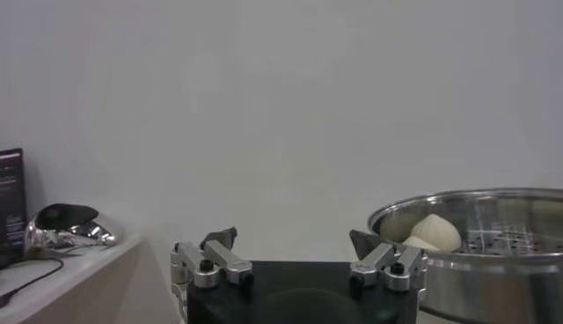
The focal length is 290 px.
**Find the difference in distance from the camera, point (310, 212) versus point (536, 299). Give it in centimeters. Roughly is fine. Leave out the unit.**
42

